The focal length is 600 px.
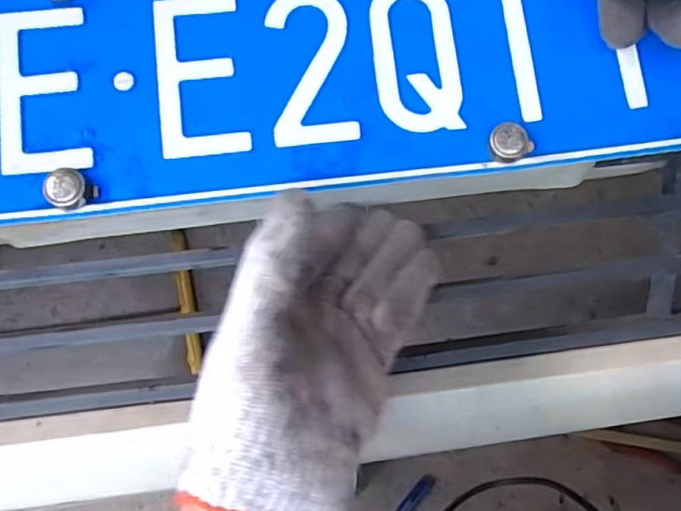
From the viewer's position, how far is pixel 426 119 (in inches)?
12.53

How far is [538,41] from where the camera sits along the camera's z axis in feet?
1.06

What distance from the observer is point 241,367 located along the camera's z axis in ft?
0.76

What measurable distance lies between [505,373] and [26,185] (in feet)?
0.88

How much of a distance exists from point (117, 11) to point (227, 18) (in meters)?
0.06

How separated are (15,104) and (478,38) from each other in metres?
0.24

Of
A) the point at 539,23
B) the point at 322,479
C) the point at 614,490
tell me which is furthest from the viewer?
the point at 614,490

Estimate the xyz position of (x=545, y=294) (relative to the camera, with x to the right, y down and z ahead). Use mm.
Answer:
(224, 43, 637)

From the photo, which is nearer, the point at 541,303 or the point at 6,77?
the point at 6,77

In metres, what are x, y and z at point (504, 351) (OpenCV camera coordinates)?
(0.094, 0.055, 0.335)

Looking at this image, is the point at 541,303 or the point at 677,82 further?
the point at 541,303

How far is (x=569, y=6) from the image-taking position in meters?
0.33

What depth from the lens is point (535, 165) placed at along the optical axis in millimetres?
314

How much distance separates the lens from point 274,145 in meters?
0.32

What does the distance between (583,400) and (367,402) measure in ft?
0.47

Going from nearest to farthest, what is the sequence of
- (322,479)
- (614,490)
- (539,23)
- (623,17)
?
(322,479) < (623,17) < (539,23) < (614,490)

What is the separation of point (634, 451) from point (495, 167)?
0.47 m

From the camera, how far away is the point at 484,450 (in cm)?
64.7

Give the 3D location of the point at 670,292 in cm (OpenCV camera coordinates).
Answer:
(20.1, 2.2, 35.1)

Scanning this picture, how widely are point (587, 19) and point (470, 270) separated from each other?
358 millimetres

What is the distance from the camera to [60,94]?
1.079 feet

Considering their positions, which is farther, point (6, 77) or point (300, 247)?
point (6, 77)

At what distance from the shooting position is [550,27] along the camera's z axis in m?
0.33
